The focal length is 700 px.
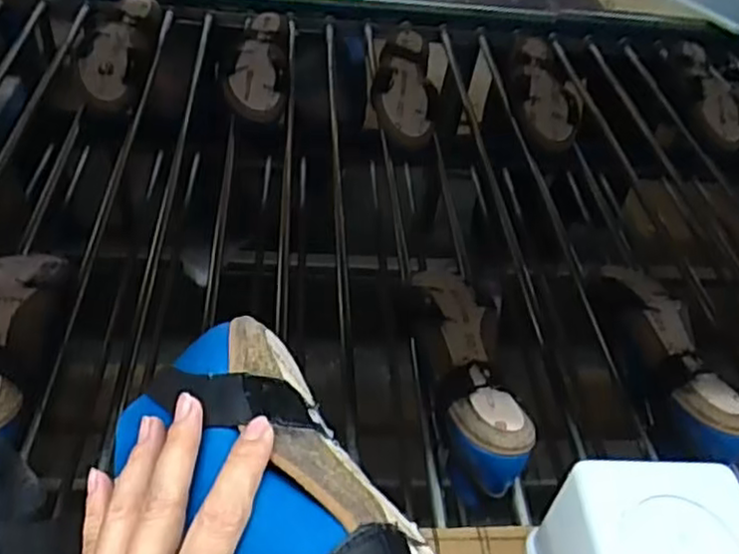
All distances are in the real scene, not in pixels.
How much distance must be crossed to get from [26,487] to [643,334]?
49.6 centimetres

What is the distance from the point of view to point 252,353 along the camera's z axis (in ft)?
1.062

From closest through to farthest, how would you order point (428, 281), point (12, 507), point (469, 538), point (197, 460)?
1. point (197, 460)
2. point (12, 507)
3. point (469, 538)
4. point (428, 281)

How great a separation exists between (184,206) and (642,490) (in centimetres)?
101.7

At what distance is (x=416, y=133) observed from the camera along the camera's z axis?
909 millimetres

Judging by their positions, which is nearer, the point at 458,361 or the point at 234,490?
the point at 234,490

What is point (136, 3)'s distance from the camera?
101.3cm

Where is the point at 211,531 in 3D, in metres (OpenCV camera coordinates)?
(-0.057, 0.091, 0.251)

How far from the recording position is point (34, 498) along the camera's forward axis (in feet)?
1.259

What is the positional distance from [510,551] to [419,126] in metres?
0.591

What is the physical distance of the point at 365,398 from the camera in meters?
1.092

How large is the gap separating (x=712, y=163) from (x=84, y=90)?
0.852 meters

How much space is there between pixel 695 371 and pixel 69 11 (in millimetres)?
1108

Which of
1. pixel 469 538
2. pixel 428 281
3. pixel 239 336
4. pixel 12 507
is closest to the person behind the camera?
pixel 239 336

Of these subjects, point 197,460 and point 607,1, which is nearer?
point 197,460

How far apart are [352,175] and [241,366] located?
1.080 metres

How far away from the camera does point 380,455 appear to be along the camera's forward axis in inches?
42.34

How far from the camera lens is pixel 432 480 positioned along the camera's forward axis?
1.816ft

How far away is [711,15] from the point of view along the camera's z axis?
1206mm

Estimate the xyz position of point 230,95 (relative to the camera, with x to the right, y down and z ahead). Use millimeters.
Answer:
(-182, -238, 914)

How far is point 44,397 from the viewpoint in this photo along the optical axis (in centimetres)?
57.4

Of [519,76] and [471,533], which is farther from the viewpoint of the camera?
[519,76]

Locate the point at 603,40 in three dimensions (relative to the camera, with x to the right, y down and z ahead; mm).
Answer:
(415, -420, 1242)
